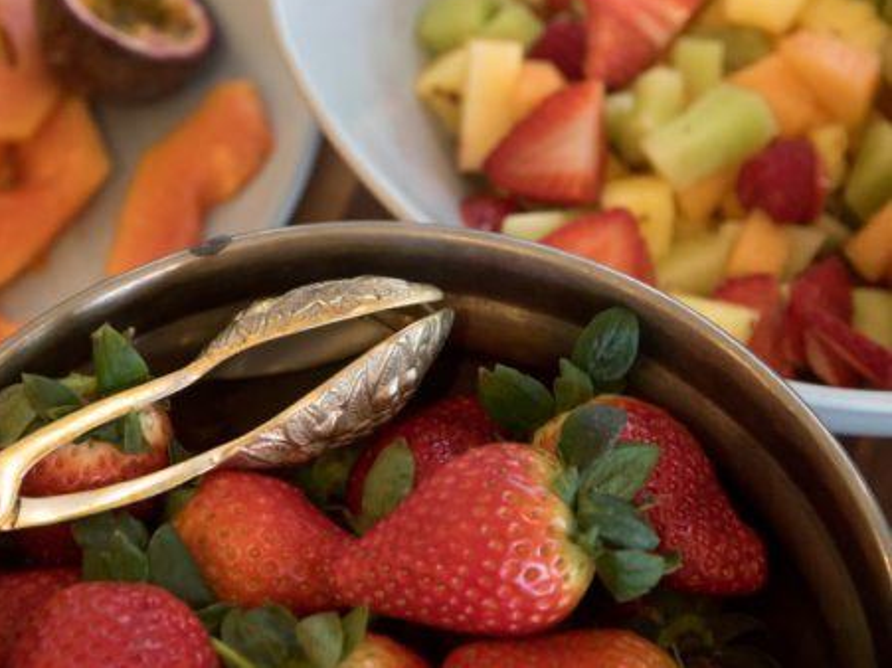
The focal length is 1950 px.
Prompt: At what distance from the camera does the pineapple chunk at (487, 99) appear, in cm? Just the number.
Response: 45.1

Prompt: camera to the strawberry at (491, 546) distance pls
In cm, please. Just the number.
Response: 28.6

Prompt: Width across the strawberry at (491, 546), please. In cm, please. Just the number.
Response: 2.8

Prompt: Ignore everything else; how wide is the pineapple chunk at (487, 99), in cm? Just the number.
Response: 1.2

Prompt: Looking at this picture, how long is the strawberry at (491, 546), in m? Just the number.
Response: 0.046

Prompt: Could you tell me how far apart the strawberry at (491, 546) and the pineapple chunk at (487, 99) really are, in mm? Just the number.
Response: 185

